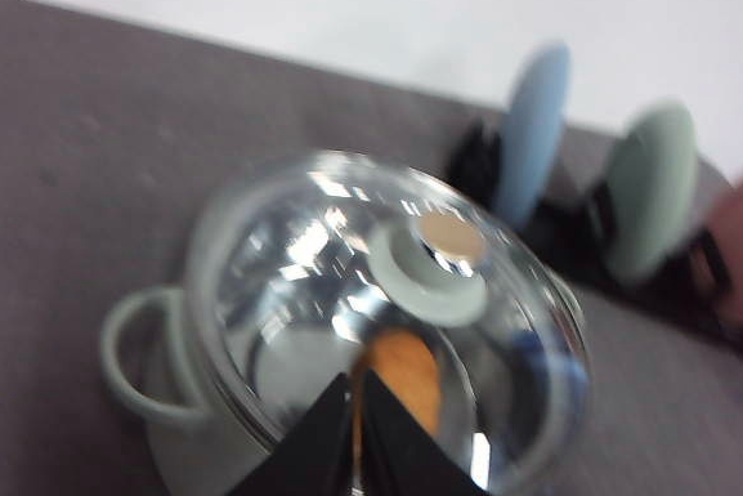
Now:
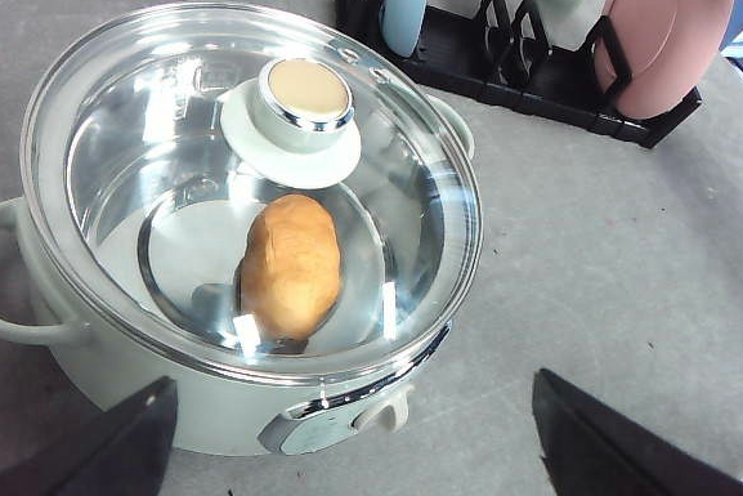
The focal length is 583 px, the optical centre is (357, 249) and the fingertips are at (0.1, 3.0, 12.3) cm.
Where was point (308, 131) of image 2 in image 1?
[445, 270]
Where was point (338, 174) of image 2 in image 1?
[460, 317]
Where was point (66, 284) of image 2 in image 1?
[203, 370]
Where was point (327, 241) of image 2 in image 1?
[429, 381]
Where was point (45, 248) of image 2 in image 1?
[194, 334]
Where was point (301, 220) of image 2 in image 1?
[408, 357]
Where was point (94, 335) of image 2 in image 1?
[212, 425]
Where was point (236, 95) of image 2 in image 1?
[381, 233]
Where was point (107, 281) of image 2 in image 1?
[237, 376]
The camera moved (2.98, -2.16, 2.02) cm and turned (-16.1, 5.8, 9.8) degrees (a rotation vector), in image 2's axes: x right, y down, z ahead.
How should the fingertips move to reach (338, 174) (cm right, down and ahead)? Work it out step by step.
In image 1: (460, 317)
Lens distortion: small
With the camera's turn undone = (460, 317) rotated by (16.1, -5.8, -9.8) degrees = (397, 139)
Parallax in x = 397 − 338 = 59 px
Pixels from centre = 397 − 357 = 40 px
Depth = (focal length × move right − pixels from centre × move ahead) / parallax = (583 × 2.98 − 40 × 2.02) / 59 = (1737.34 − 80.8) / 59 = 1656.54 / 59 = 28.1 cm
Right of the camera = (x − centre x) × depth / focal length = (338 − 357) × 28.1 / 583 = -0.9 cm
Down from the camera = (y − centre y) × depth / focal length = (174 − 249) × 28.1 / 583 = -3.6 cm
From the fingertips = (right, down, depth) − fingertips = (-0.9, -3.6, 28.1) − (0.1, 3.0, 12.3) = (-1.0, -6.6, 15.8) cm
Between the fingers? no
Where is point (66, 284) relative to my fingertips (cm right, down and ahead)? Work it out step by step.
In image 1: (203, 370)
Lens distortion: small
With the camera's turn undone = (203, 370) rotated by (16.1, -5.8, -9.8) degrees = (152, 236)
Parallax in x = 152 − 66 = 86 px
Pixels from centre = 152 − 357 = -205 px
Depth = (focal length × move right − pixels from centre × move ahead) / parallax = (583 × 2.98 − (-205) × 2.02) / 86 = (1737.34 − (-414.1)) / 86 = 2151.44 / 86 = 25.0 cm
Right of the camera = (x − centre x) × depth / focal length = (66 − 357) × 25.0 / 583 = -12.5 cm
Down from the camera = (y − centre y) × depth / focal length = (284 − 249) × 25.0 / 583 = 1.5 cm
From the fingertips = (right, down, depth) − fingertips = (-12.5, 1.5, 25.0) − (0.1, 3.0, 12.3) = (-12.6, -1.5, 12.7) cm
Between the fingers? no
